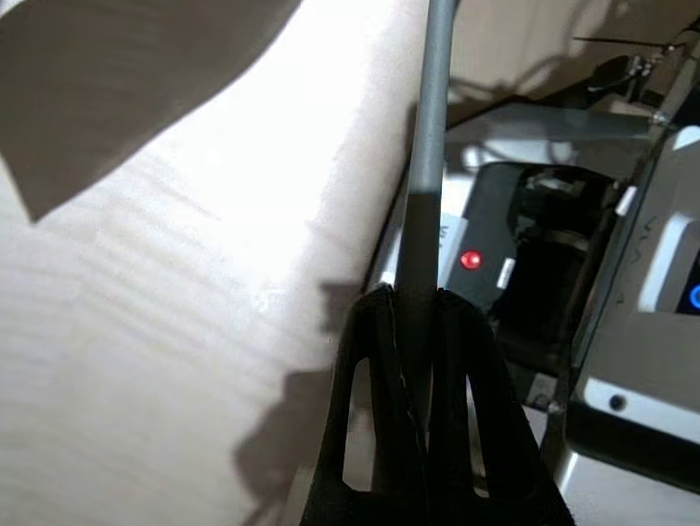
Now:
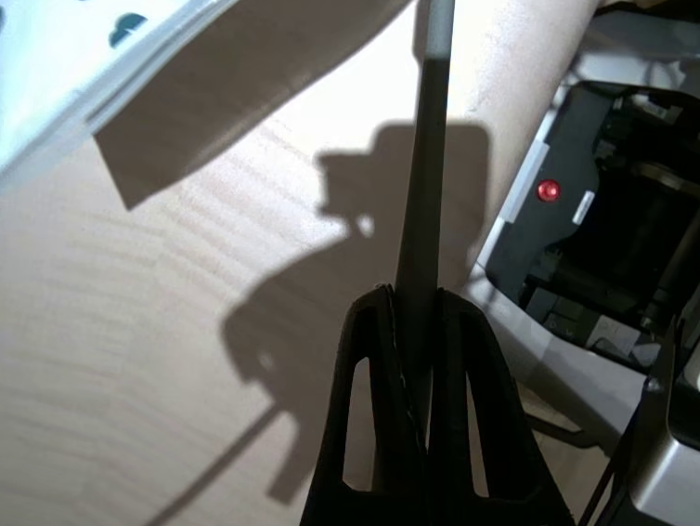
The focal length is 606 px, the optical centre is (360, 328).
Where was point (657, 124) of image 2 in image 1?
[566, 198]
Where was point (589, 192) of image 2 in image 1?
[509, 259]
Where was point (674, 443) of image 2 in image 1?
[573, 455]
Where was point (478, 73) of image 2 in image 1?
[335, 131]
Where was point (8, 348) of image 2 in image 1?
out of view
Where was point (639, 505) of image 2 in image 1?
hidden
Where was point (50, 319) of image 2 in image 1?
out of view
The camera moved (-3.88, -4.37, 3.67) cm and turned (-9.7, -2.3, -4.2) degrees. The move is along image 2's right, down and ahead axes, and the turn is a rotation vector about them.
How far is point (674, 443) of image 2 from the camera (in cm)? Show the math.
In image 1: (573, 455)
Lens distortion: small
Without the rotation = (573, 455) rotated by (9.7, 2.3, 4.2) degrees = (589, 368)
Parallax in x = 589 - 674 = -85 px
Pixels from centre = 589 - 360 = 229 px
Depth = (focal length * move right - pixels from centre * move ahead) / parallax = (606 * (-3.88) - 229 * 3.67) / (-85) = (-2351.28 - 840.43) / (-85) = -3191.71 / (-85) = 37.5 cm
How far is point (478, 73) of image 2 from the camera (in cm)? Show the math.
In image 1: (335, 131)
Lens distortion: small
Without the rotation = (335, 131) rotated by (9.7, 2.3, 4.2) degrees = (378, 9)
Parallax in x = 378 - 478 = -100 px
Pixels from centre = 378 - 360 = 18 px
Depth = (focal length * move right - pixels from centre * move ahead) / parallax = (606 * (-3.88) - 18 * 3.67) / (-100) = (-2351.28 - 66.06) / (-100) = -2417.34 / (-100) = 24.2 cm
